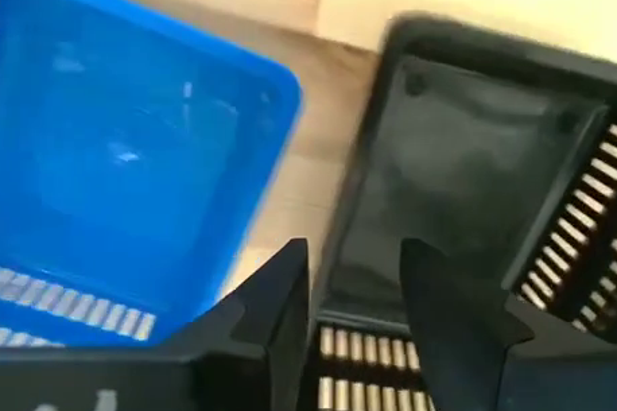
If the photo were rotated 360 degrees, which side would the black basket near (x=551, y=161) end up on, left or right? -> right
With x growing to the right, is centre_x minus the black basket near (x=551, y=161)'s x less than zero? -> yes
